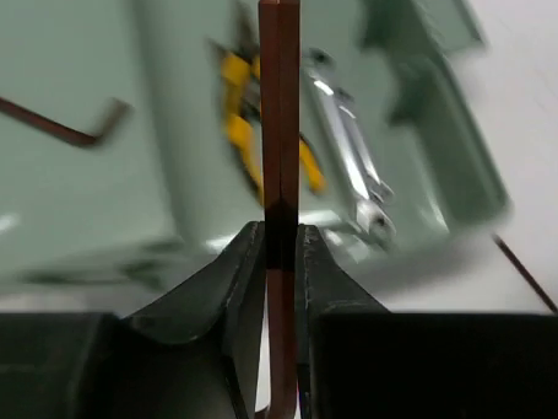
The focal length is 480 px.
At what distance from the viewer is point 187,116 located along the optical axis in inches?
15.60

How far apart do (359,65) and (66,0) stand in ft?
1.057

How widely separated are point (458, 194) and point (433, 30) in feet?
0.530

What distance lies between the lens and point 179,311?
0.082 m

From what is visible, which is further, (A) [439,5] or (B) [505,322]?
(A) [439,5]

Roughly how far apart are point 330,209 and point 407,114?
0.702 ft

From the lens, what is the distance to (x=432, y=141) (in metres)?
0.498

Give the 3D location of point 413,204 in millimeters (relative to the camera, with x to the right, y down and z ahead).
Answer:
(143, -6, 504)

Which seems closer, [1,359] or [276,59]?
[1,359]

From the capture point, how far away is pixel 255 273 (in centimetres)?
11.3

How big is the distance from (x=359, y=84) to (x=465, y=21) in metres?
0.132

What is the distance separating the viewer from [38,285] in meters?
0.276

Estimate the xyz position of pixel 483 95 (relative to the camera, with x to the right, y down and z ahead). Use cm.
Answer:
(24.1, -13.4, 54.6)

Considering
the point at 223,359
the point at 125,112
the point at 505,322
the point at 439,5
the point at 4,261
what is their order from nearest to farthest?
the point at 505,322
the point at 223,359
the point at 4,261
the point at 125,112
the point at 439,5

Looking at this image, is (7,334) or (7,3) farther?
(7,3)

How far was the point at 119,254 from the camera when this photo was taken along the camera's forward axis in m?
0.274

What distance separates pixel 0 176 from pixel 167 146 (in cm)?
10.9

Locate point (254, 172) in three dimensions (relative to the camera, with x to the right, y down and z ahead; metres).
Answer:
(-0.019, -0.029, 0.375)

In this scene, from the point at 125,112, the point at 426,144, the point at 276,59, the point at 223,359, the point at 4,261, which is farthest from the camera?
the point at 426,144

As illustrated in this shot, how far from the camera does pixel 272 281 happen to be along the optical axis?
138 millimetres

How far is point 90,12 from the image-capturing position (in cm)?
35.6

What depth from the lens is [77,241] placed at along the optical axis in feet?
1.001

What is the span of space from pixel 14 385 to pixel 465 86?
590 millimetres
